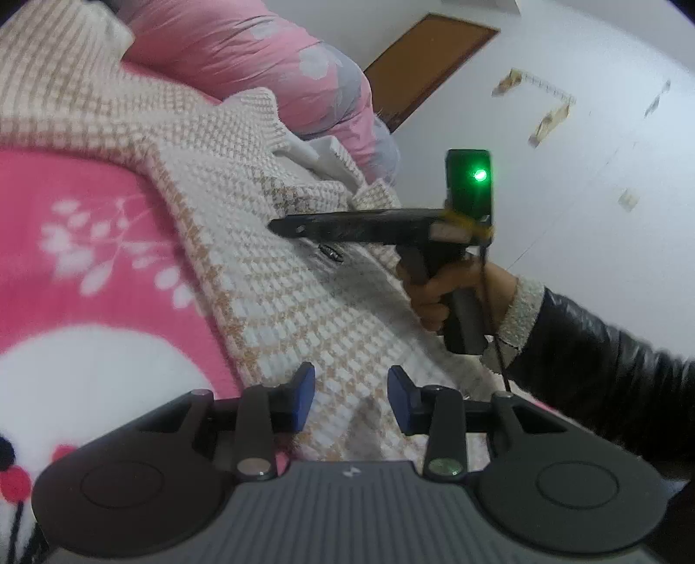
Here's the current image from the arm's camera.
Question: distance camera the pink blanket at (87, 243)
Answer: 11 centimeters

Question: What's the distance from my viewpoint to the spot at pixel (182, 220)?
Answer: 16 centimeters

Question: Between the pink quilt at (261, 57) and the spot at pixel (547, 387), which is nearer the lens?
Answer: the spot at pixel (547, 387)

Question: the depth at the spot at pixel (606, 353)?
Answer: 25 centimeters

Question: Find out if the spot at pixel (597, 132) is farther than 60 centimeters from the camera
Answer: yes

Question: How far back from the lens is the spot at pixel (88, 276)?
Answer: 10 centimeters

